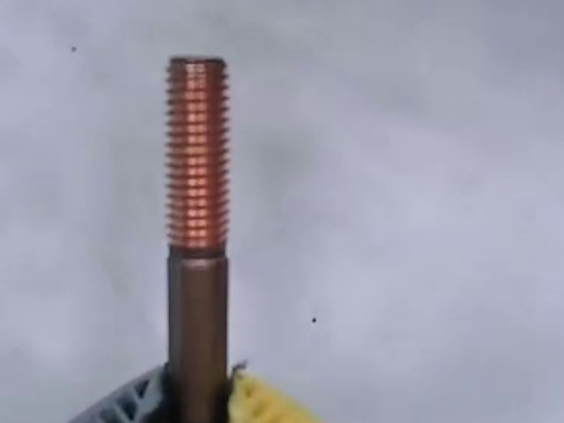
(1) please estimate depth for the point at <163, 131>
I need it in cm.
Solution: 15.2 centimetres from the camera.
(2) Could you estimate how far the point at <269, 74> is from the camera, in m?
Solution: Roughly 0.151 metres from the viewpoint.
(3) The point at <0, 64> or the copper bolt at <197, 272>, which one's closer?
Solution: The copper bolt at <197, 272>, it seems.
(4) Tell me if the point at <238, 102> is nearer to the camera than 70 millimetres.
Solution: no
